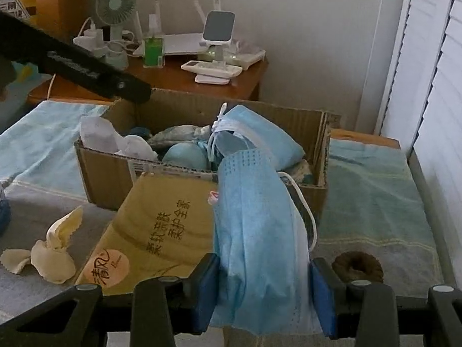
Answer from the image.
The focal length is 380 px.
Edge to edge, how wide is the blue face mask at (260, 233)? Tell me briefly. Maybe 3.5 centimetres.
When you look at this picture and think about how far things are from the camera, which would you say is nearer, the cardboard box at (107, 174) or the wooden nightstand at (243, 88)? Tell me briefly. The cardboard box.
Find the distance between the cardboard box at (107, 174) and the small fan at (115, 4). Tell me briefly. About 62.6 centimetres apart.
